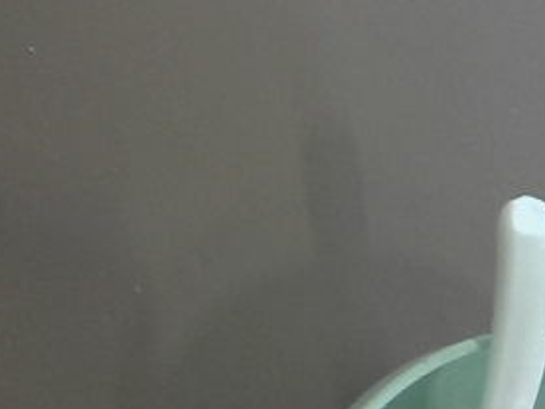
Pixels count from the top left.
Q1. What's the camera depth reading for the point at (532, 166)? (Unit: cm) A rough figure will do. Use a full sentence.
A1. From the viewpoint of this photo, the point at (532, 166) is 30 centimeters away.

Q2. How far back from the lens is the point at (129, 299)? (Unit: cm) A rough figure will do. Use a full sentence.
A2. Measured from the camera, the point at (129, 299) is 27 centimeters away.

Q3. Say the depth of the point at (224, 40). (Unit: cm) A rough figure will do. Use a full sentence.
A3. The estimated depth of the point at (224, 40) from the camera is 28 centimeters.

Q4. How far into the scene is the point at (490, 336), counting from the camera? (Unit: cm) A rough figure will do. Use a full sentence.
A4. The scene depth at the point at (490, 336) is 23 centimeters.

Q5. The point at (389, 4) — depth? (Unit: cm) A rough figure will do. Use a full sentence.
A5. From the viewpoint of this photo, the point at (389, 4) is 29 centimeters away.

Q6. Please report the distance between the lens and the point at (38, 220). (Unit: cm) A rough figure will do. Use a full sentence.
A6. Relative to the camera, the point at (38, 220) sits at a depth of 27 centimeters.

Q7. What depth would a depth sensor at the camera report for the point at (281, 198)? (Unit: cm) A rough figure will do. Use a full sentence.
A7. Relative to the camera, the point at (281, 198) sits at a depth of 28 centimeters.

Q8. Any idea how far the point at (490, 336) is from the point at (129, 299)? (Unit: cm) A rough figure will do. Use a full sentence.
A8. The real-world distance between the point at (490, 336) and the point at (129, 299) is approximately 10 centimeters.

